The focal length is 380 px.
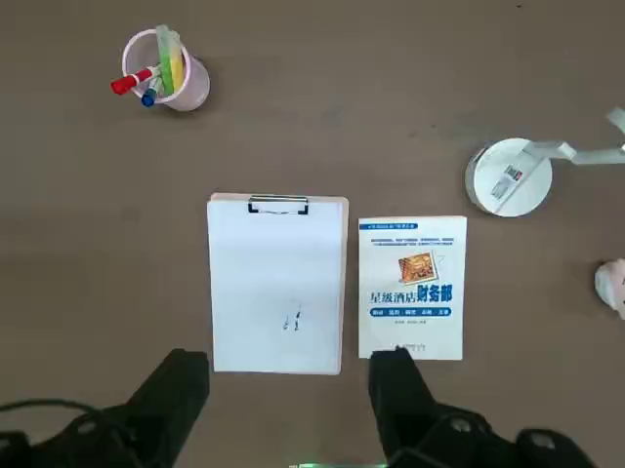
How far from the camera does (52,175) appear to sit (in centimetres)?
60.9

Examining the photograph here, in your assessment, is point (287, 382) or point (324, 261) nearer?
point (324, 261)

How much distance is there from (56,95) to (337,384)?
0.662 m

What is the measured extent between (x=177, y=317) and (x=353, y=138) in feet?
1.377

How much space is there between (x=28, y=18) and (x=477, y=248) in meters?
0.781

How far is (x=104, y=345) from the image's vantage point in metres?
0.660

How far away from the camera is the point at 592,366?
648mm

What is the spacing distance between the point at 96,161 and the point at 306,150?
0.339m

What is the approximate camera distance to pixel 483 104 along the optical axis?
57.5 centimetres

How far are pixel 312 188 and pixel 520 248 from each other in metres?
0.353

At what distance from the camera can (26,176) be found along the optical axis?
61.1 cm

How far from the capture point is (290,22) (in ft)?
1.842

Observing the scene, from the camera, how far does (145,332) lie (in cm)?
65.4

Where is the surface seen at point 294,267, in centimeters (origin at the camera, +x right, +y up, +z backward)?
(-3.5, -4.9, -62.2)

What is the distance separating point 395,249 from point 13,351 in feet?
2.272

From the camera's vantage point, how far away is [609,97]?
570mm

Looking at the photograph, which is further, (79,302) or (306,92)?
(79,302)

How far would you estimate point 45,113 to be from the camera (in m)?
0.593

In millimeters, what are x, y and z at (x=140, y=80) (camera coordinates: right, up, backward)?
(-226, 203, -483)

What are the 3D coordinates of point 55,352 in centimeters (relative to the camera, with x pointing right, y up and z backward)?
(-46.3, -20.4, -66.5)

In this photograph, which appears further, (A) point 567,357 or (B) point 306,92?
(A) point 567,357
